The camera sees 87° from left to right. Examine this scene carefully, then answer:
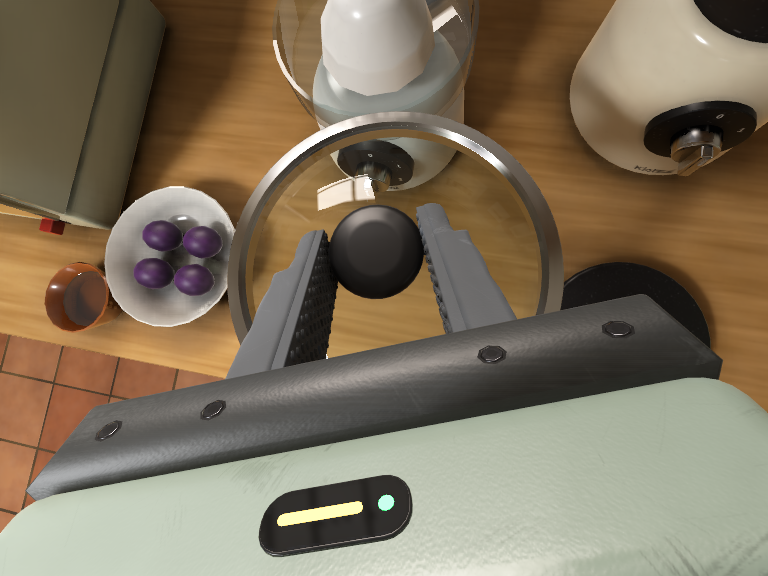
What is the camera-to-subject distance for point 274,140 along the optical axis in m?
0.46

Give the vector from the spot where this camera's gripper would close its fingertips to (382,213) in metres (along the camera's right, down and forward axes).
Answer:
(0.003, -0.011, -0.013)

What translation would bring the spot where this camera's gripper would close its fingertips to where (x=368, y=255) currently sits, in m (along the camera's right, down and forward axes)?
(-0.003, 0.007, -0.016)

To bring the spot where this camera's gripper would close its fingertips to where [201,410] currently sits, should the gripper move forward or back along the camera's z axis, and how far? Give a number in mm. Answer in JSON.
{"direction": "back", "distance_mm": 111}

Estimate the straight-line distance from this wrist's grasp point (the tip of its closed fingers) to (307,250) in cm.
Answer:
3.6

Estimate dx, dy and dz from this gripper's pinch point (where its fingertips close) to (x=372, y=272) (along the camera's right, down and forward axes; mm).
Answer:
(-1, 15, -17)

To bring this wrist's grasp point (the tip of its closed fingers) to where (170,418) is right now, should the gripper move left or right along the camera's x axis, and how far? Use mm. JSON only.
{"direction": "left", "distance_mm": 35}

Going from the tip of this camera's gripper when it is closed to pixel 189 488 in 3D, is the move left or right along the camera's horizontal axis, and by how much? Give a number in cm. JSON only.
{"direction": "left", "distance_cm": 2.4}

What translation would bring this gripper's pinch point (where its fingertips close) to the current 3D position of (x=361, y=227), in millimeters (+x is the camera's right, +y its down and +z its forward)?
(-6, -5, -14)

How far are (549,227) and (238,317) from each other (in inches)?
6.71

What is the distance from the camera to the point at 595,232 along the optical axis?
409 millimetres

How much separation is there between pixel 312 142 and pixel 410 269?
109mm

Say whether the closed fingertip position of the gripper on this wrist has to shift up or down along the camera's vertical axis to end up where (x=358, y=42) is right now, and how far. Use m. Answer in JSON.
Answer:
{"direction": "up", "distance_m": 0.146}

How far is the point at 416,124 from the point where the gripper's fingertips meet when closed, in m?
0.08

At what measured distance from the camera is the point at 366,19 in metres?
0.26

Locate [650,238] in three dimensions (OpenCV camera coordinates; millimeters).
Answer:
(264, -49, 402)

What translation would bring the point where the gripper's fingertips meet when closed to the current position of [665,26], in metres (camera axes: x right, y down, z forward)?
(0.202, -0.164, 0.102)

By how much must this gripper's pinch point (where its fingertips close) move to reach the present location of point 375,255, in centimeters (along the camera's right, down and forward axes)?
(0.0, 0.7, -1.6)

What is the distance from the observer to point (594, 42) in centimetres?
36.5
